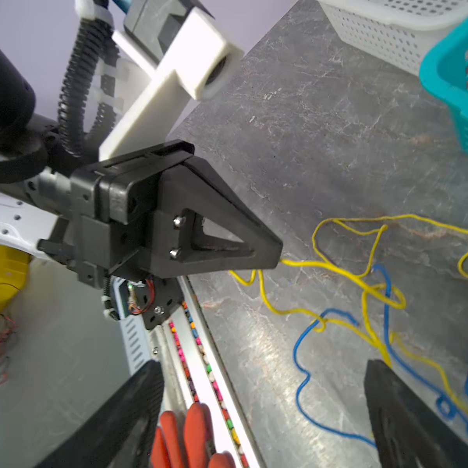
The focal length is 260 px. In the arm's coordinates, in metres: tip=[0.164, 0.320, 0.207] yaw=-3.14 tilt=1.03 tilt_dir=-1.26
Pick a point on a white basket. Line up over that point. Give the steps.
White basket: pixel (387, 33)
Going straight down, the gripper lands at: (352, 373)
Offset right in the picture: about 0.106 m
Offset up in the picture: about 0.331 m
Picture right, in the arm's axes = (cos(yaw), sin(yaw)) = (cos(-3.14), sin(-3.14)) = (-1.000, -0.002)
Picture up, in the arm's axes = (-sin(yaw), cos(yaw)) = (0.002, -1.000)
Move = offset right * picture right + offset up * picture up = 0.106 * (-1.000, -0.002) + 0.331 * (0.002, -1.000) = (-0.105, -0.331) m
Goal = tip + move = (0.164, 0.320) + (-0.105, -0.331) = (0.059, -0.011) m
Distance to move = sqrt((-0.105)^2 + (-0.331)^2) = 0.347 m
Already lined up (within 0.02 m)? 0.347 >= 0.02, so no
